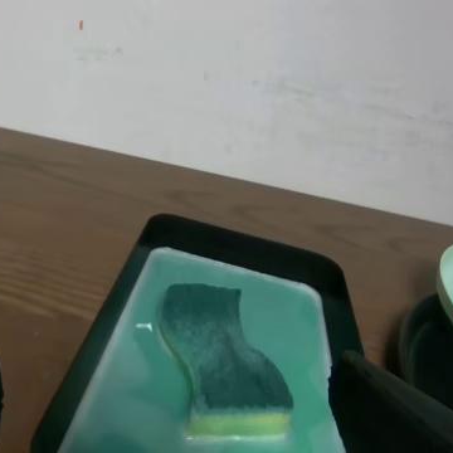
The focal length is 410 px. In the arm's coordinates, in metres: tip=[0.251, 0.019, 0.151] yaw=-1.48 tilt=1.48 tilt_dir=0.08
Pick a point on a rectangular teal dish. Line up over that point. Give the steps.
Rectangular teal dish: at (120, 404)
Going straight down, the gripper lands: below the image
Offset right in the image ~ 0.000 m
Offset up in the image ~ 0.097 m
Image right, in the arm's axes = (cos(yaw), sin(yaw)) = (cos(-1.48), sin(-1.48)) = (0.091, -0.996)
Image up, in the arm's axes = (-sin(yaw), cos(yaw)) = (0.996, 0.091)
Move = offset right * image right + offset up * image up = 0.000 * (0.091, -0.996) + 0.097 * (0.996, 0.091) = (0.097, 0.009) m
Goal = tip + move = (0.251, 0.019) + (0.097, 0.009) = (0.348, 0.028) m
Length of the move = sqrt(0.097**2 + 0.009**2) = 0.097 m
Lined up to begin with (within 0.02 m)? 0.097 >= 0.02, so no
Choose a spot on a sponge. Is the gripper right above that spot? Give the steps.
Sponge: at (240, 390)
Going straight down, the gripper lands: below the image
Offset right in the image ~ 0.077 m
Offset up in the image ~ 0.111 m
Image right, in the arm's axes = (cos(yaw), sin(yaw)) = (cos(-1.48), sin(-1.48)) = (0.091, -0.996)
Image up, in the arm's axes = (-sin(yaw), cos(yaw)) = (0.996, 0.091)
Move = offset right * image right + offset up * image up = 0.077 * (0.091, -0.996) + 0.111 * (0.996, 0.091) = (0.118, -0.067) m
Goal = tip + move = (0.251, 0.019) + (0.118, -0.067) = (0.369, -0.048) m
Length of the move = sqrt(0.118**2 + (-0.067)**2) = 0.136 m
Lined up (within 0.02 m)? 0.136 >= 0.02, so no
